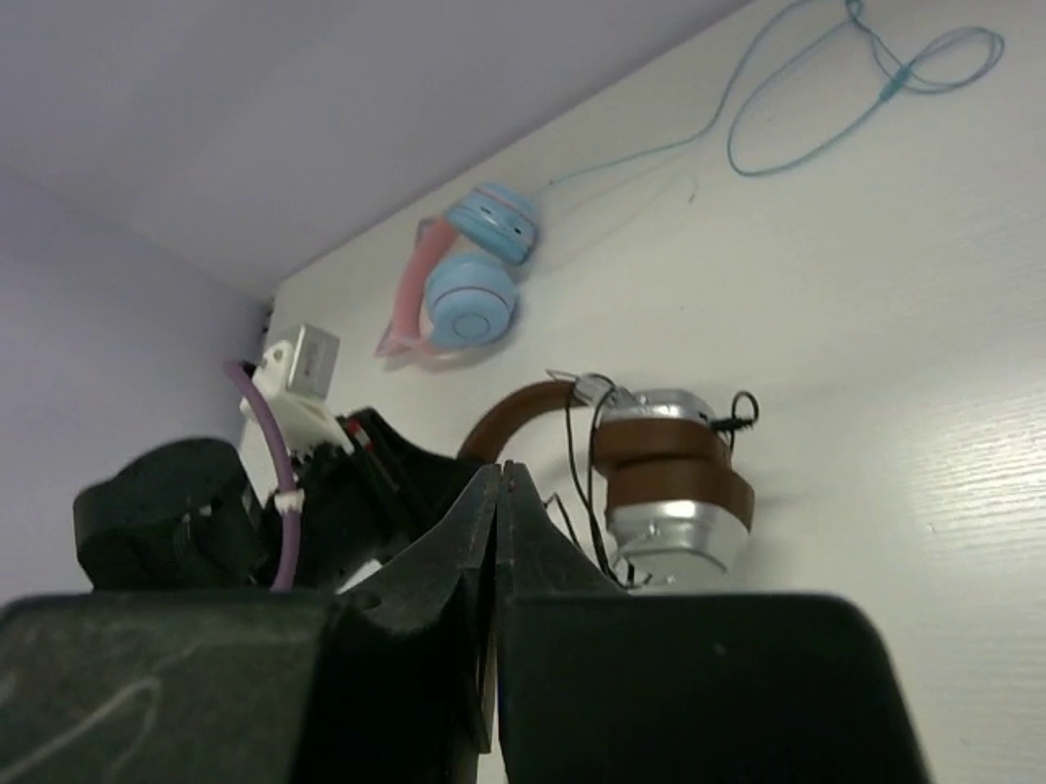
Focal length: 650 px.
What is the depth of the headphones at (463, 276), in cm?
59.4
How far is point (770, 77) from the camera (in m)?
0.521
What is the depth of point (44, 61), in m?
0.654
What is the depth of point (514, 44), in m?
0.621
